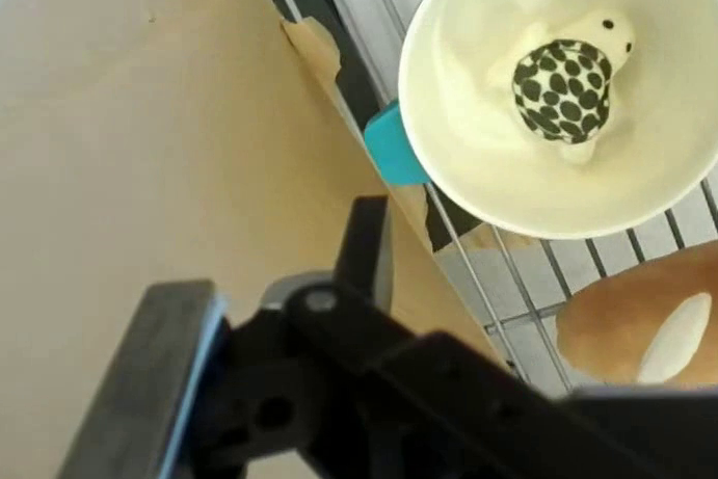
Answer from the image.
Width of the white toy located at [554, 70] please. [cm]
around 6cm
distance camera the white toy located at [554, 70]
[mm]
around 323mm
